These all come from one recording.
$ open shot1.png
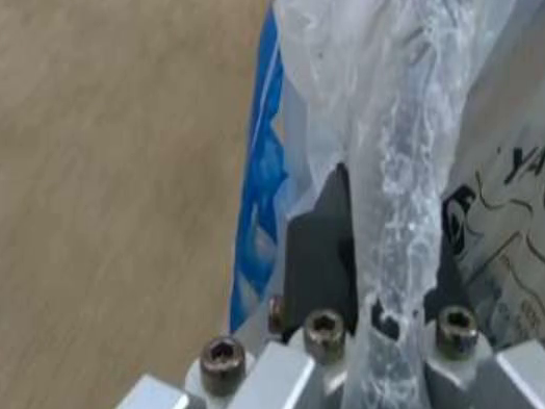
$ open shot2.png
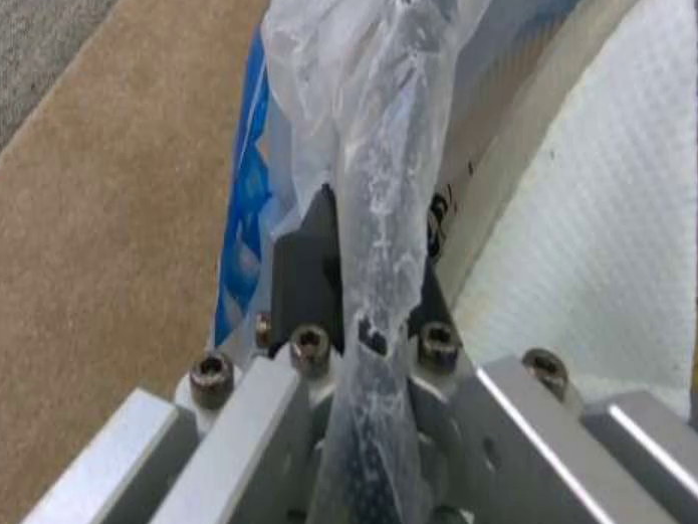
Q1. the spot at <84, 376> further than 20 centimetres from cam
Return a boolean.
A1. True

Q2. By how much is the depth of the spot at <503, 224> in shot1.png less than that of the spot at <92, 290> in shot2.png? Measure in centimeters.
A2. 15.1

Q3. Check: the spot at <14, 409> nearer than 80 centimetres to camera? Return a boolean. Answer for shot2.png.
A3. True

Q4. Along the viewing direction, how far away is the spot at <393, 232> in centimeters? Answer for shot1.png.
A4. 10.3

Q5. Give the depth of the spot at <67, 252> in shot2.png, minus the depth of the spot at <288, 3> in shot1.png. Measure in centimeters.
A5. 25.3

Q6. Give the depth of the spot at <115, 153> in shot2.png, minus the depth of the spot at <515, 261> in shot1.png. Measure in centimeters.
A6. 19.4

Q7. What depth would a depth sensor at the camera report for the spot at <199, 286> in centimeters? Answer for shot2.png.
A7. 41.4

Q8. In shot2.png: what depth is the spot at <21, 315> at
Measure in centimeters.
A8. 37.8

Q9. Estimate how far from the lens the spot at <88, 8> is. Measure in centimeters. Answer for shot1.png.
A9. 51.0

